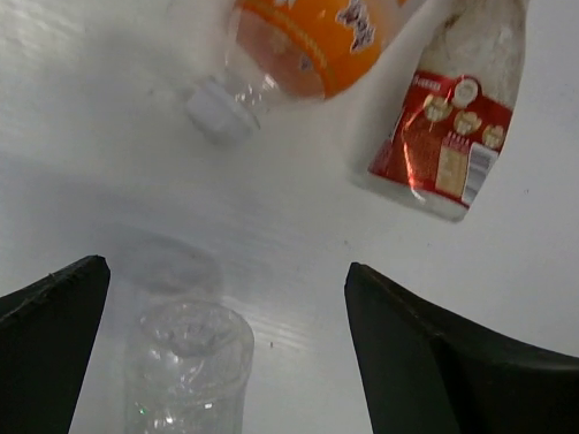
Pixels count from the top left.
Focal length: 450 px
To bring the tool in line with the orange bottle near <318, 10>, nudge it right.
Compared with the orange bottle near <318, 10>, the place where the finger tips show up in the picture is lower.
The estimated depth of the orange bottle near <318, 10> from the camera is 16 centimetres.
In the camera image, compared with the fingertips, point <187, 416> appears lower.
